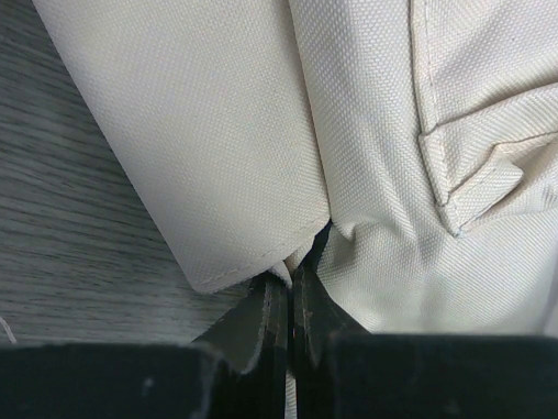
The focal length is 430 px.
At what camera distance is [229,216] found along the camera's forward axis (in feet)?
0.40

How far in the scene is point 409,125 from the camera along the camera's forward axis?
0.11 metres

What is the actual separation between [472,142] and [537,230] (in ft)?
0.16

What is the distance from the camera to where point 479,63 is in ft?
0.36

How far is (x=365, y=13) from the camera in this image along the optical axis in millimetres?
97

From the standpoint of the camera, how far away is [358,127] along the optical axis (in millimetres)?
111

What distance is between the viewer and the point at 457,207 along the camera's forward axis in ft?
0.40

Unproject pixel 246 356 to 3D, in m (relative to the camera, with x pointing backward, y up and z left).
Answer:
(-0.072, -0.025, 0.005)

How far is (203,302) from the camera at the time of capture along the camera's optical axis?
16.9 cm

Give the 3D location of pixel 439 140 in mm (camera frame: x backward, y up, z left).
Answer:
(-112, 18, -42)

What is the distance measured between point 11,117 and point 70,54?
3.5 centimetres

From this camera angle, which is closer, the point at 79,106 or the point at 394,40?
the point at 394,40

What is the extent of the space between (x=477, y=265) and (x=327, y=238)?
50 millimetres

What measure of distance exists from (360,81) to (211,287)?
73 millimetres

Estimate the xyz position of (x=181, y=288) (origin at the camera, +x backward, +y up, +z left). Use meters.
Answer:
(-0.163, -0.030, 0.036)

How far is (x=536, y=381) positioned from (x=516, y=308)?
0.14m

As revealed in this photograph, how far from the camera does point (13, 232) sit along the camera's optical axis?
0.434 feet

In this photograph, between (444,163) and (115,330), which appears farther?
(115,330)

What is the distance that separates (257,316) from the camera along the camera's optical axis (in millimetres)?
95

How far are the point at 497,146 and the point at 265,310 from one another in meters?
0.08

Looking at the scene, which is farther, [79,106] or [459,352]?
[79,106]

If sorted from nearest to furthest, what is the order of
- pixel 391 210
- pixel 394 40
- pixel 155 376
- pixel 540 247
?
1. pixel 155 376
2. pixel 394 40
3. pixel 391 210
4. pixel 540 247

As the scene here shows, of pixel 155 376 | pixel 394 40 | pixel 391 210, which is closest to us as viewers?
pixel 155 376
